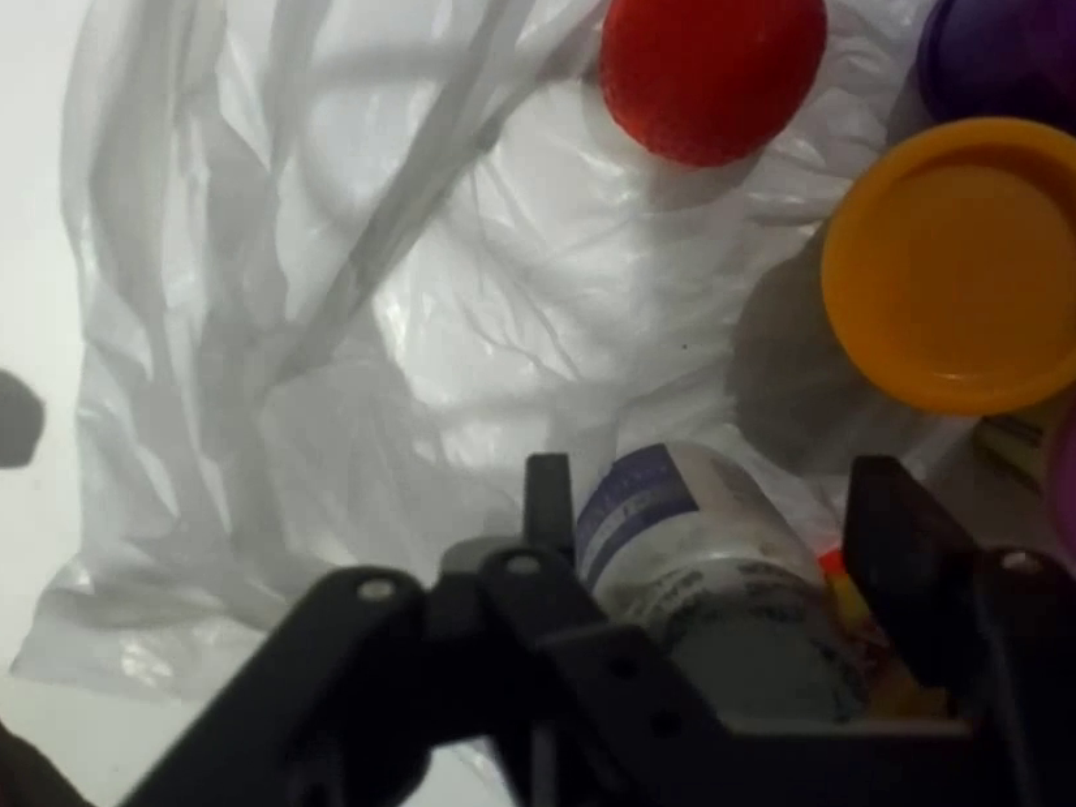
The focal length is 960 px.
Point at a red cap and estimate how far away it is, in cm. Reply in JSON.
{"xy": [711, 51], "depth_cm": 17.7}
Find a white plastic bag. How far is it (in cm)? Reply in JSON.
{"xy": [416, 288], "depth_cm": 21.6}
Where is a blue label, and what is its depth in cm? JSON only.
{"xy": [642, 494], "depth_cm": 19.1}
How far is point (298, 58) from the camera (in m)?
0.175
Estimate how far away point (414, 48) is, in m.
0.170
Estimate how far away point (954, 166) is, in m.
0.161
